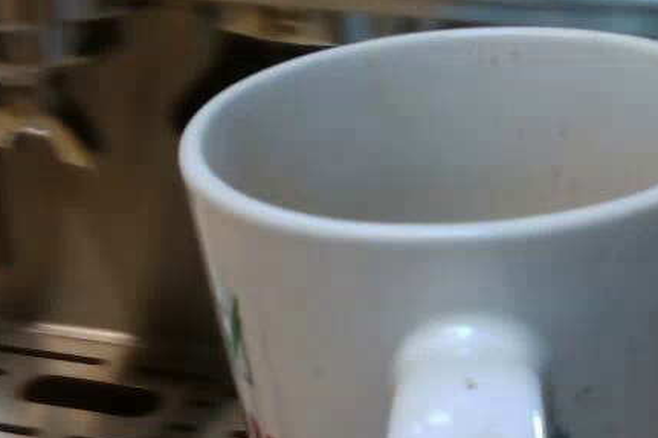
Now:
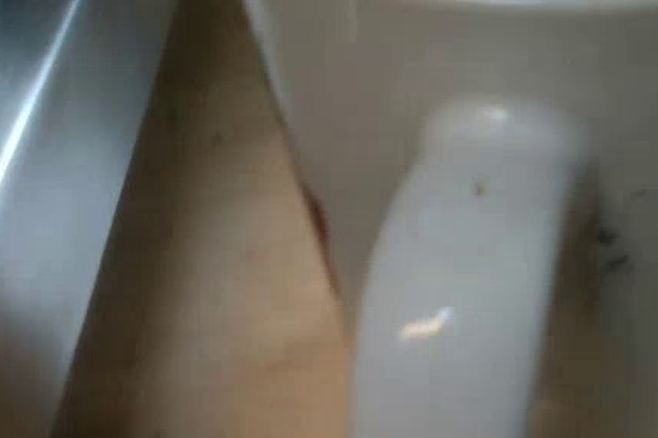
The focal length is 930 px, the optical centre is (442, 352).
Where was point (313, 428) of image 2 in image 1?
out of view
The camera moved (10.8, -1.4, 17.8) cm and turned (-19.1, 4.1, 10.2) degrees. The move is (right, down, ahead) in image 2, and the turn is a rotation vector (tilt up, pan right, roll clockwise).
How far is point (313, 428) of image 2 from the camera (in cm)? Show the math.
Same point in image 1: out of view, so can't triangulate
Depth by eye: about 17.0 cm
